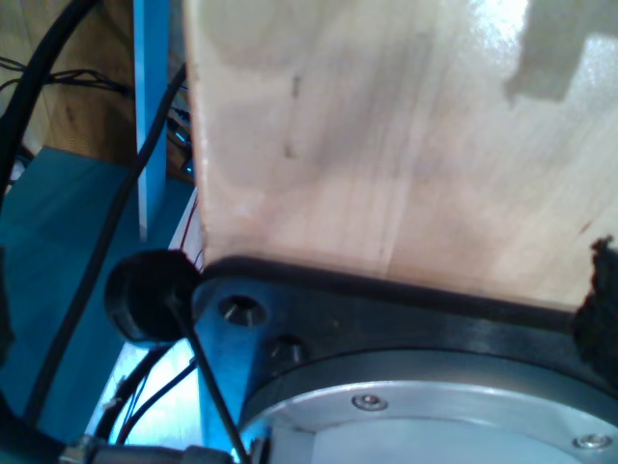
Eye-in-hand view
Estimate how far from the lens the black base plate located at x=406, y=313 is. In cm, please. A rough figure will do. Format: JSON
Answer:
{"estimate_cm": 14}
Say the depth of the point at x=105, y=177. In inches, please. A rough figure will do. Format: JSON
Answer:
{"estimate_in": 57}
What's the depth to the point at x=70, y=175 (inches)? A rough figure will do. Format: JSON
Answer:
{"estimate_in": 57}
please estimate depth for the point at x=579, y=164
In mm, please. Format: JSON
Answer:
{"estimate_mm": 108}
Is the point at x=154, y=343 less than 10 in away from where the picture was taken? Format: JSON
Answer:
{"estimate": true}
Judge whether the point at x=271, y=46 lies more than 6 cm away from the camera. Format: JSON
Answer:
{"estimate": true}
